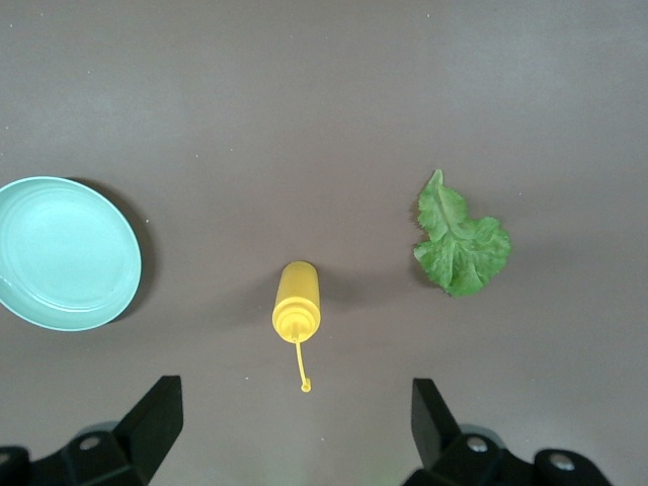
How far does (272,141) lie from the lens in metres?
0.48

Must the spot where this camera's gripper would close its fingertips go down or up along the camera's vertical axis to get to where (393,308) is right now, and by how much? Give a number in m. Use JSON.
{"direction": "down", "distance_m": 0.028}

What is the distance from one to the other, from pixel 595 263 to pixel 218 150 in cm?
52.6

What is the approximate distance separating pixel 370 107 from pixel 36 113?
39.7 centimetres

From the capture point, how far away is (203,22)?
0.44 m

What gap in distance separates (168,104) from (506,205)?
1.446 feet

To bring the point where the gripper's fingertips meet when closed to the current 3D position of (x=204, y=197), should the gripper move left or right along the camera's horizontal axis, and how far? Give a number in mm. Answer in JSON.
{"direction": "left", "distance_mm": 143}

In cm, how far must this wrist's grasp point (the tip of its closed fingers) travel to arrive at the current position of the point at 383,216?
36.6

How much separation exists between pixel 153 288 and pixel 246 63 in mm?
310

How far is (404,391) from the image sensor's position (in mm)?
575

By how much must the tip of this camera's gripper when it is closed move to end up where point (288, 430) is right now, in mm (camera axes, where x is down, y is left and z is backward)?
(220, 47, -422)

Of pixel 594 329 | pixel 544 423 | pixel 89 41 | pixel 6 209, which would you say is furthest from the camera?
pixel 544 423

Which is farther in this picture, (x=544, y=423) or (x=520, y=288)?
(x=544, y=423)

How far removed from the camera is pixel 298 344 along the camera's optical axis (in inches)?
15.44

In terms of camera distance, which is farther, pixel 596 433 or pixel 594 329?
pixel 596 433

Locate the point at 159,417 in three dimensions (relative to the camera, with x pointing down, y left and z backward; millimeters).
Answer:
(57, 55, -129)

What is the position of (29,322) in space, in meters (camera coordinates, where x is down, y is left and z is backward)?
(0.100, 0.382, -0.500)

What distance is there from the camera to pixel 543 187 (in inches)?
19.88

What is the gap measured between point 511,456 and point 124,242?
0.50 meters

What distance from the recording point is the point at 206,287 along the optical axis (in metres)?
0.52

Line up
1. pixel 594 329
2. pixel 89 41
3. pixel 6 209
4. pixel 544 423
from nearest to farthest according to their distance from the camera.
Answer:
pixel 89 41 → pixel 6 209 → pixel 594 329 → pixel 544 423

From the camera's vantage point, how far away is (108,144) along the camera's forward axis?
47.2 cm

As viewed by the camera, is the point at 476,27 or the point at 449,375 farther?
the point at 449,375

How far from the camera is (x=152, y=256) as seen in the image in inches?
20.08

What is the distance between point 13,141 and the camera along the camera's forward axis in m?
0.47

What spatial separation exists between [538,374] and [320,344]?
0.33m

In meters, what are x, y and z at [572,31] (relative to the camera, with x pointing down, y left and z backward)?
(-0.252, -0.291, -0.459)
